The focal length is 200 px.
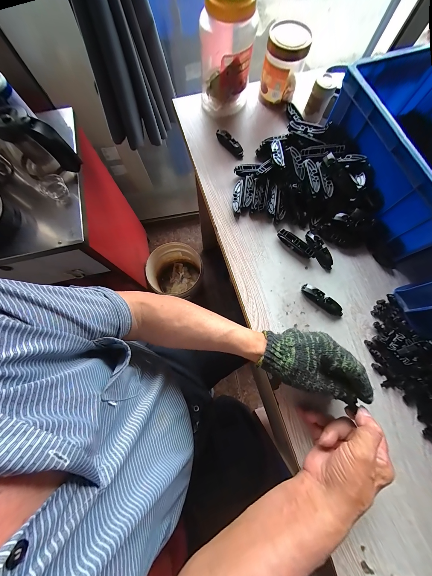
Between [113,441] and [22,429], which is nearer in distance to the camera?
[22,429]

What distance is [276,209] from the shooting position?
1.293ft

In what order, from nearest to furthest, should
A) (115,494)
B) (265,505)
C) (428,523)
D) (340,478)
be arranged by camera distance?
(115,494) → (340,478) → (265,505) → (428,523)

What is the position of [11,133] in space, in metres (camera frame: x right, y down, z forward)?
(-0.384, -0.291, 0.372)

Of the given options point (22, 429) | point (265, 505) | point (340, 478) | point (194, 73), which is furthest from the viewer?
point (194, 73)

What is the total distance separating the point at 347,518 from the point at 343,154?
1.708ft

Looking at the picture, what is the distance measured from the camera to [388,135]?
30.9 cm

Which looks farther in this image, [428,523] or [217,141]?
[217,141]

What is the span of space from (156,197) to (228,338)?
4.061ft

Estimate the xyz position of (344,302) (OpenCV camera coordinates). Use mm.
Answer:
(235, 26, 361)

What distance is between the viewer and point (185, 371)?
445 mm

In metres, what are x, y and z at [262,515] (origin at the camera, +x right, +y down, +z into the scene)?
(0.056, 0.276, 0.240)

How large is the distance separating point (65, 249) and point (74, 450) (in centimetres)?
43.4

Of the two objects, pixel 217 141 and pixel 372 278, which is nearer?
pixel 372 278

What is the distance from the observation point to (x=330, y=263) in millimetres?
373

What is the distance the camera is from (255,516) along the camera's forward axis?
0.244 meters

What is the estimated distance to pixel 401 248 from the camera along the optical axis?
1.150 ft

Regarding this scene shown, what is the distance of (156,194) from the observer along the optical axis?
1247mm

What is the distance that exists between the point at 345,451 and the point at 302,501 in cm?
7.7

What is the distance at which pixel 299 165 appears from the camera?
1.269 feet

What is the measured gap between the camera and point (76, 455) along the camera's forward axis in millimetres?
157

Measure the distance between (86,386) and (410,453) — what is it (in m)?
0.464

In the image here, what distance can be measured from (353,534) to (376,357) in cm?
24.8
